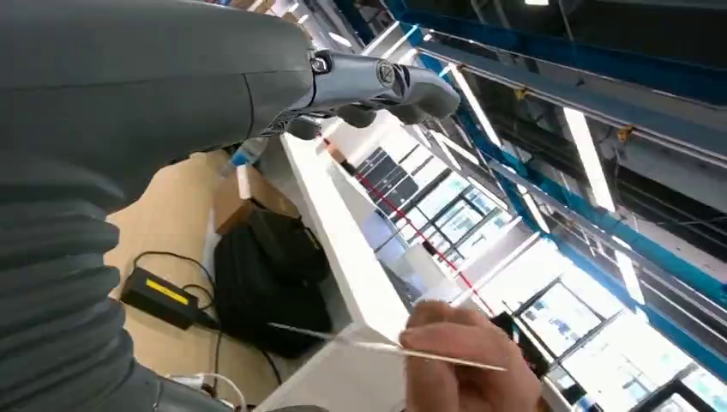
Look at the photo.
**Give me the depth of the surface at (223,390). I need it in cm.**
52.2 cm

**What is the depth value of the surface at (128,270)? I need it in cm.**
54.1 cm

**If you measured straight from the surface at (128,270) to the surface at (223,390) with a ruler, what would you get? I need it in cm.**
22.5 cm

